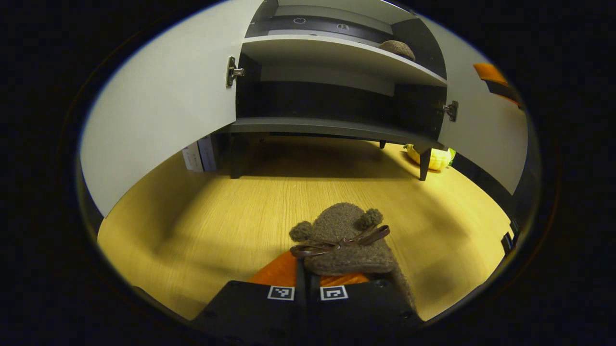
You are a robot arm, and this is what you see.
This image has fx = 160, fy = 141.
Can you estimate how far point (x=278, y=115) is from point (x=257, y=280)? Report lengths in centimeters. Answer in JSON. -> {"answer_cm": 35.5}
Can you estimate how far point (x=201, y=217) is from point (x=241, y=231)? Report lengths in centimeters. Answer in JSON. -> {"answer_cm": 8.0}
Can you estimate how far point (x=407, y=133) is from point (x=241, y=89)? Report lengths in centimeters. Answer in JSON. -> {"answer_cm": 38.8}
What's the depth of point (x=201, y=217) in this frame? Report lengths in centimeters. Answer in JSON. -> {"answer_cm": 19.7}
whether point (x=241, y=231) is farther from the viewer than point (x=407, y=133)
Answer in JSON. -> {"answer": false}
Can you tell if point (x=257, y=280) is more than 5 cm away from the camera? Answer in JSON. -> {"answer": true}
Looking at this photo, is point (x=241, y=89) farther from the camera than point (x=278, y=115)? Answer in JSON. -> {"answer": false}
